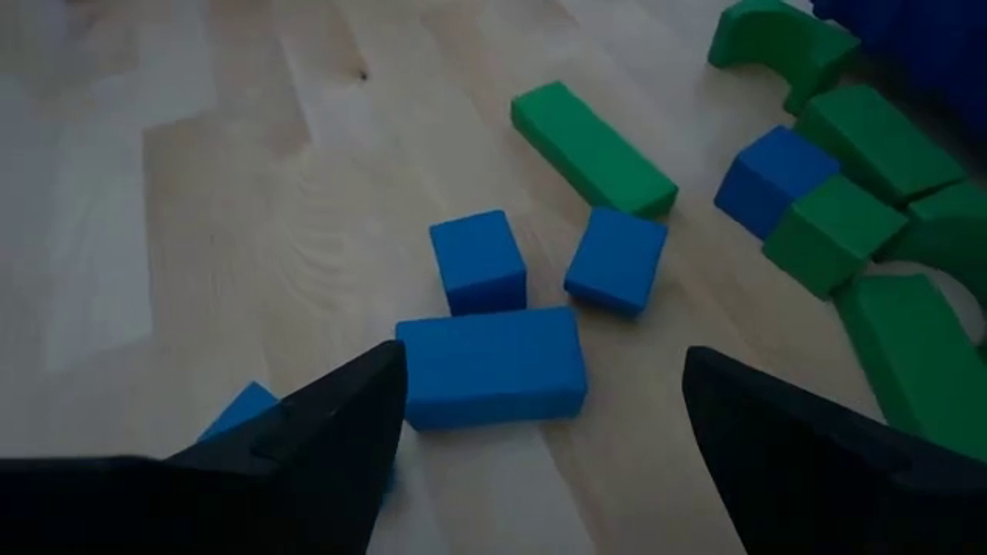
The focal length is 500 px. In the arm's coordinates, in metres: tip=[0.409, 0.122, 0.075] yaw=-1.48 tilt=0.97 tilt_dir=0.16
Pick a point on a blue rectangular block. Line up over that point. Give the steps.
Blue rectangular block: at (491, 367)
Where the gripper would land: (547, 456)
Error right in the picture ~ -0.016 m
Error up in the picture ~ 0.020 m
Picture right, in the arm's axes = (cos(yaw), sin(yaw)) = (cos(-1.48), sin(-1.48)) = (0.091, -0.996)
Picture up, in the arm's axes = (-sin(yaw), cos(yaw)) = (0.996, 0.091)
Move = error right * picture right + error up * picture up = -0.016 * (0.091, -0.996) + 0.020 * (0.996, 0.091) = (0.018, 0.018) m
New position = tip + move = (0.409, 0.122) + (0.018, 0.018) = (0.427, 0.140) m
Length of the move = sqrt(0.018**2 + 0.018**2) = 0.025 m
Lined up already (within 0.02 m)? 0.025 >= 0.02, so no
